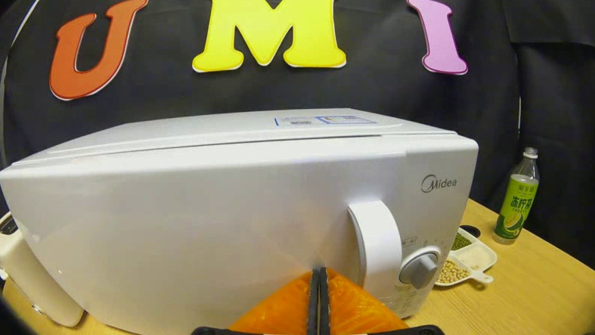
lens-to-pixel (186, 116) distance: 18 inches
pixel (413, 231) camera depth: 6 inches
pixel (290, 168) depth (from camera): 4 inches
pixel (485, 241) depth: 13 inches
